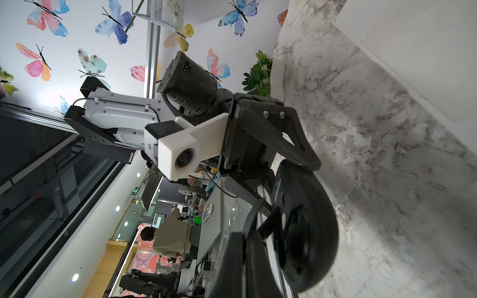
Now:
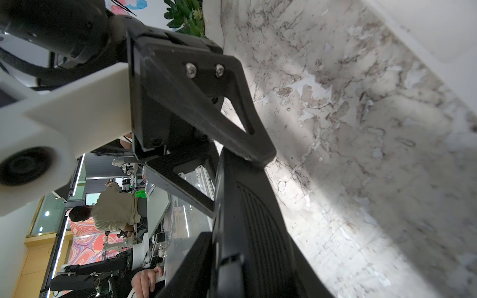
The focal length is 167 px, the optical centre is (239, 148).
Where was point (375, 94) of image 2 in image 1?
[407, 144]
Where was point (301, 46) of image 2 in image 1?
[346, 105]
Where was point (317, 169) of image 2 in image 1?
[358, 207]
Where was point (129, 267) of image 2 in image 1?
[174, 290]
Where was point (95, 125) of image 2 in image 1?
[202, 149]
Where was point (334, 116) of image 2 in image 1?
[372, 161]
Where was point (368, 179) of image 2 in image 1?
[404, 219]
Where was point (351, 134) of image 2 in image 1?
[388, 177]
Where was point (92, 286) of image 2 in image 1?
[147, 294]
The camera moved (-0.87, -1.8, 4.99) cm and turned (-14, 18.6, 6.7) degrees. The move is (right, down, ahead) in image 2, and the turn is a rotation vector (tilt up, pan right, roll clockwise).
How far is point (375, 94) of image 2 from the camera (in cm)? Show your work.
Match in image 1: (407, 144)
Lens distortion: small
Without the rotation = (407, 144) rotated by (14, -18.6, -6.7) degrees = (324, 94)
Parallax in x = 324 - 375 = -51 px
Pixels from centre = 324 - 239 = 85 px
Depth = (focal length * move right - pixels from centre * move ahead) / parallax = (167 * (-0.87) - 85 * 4.99) / (-51) = (-145.29 - 424.15) / (-51) = -569.44 / (-51) = 11.2 cm
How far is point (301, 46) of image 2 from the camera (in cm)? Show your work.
Match in image 1: (346, 105)
Lens distortion: small, but non-square pixels can throw off triangulation
Estimated depth: about 16.1 cm
